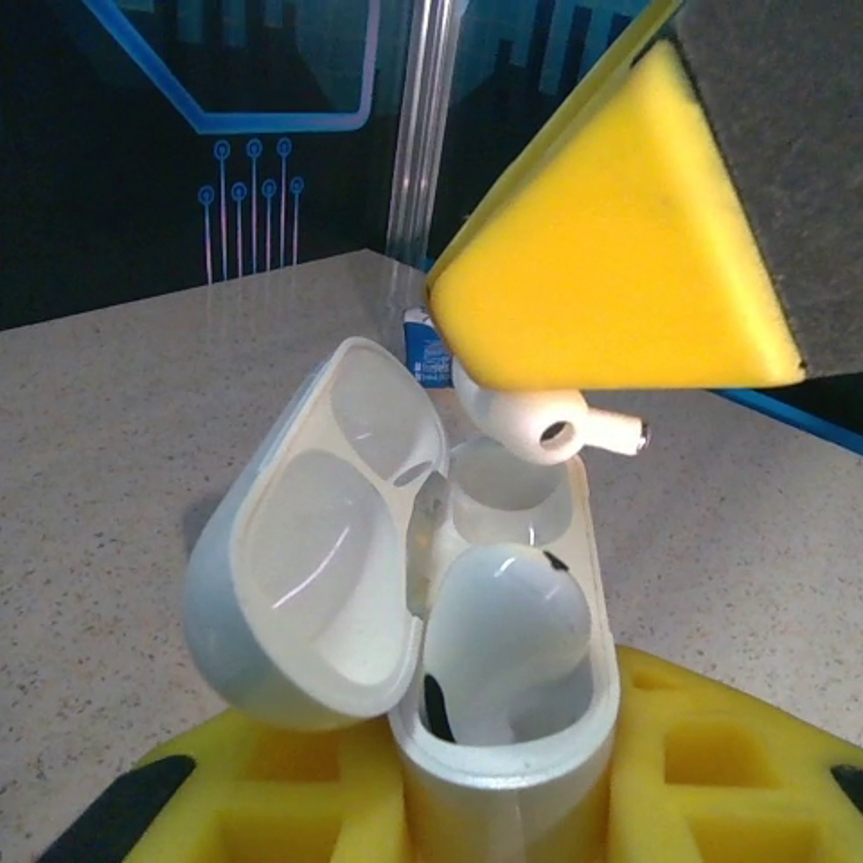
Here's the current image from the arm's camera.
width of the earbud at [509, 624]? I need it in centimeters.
1.4
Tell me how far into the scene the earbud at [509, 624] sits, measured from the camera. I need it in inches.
2.4
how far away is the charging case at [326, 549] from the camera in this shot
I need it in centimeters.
6.4
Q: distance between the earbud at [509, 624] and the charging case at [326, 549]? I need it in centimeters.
1.8
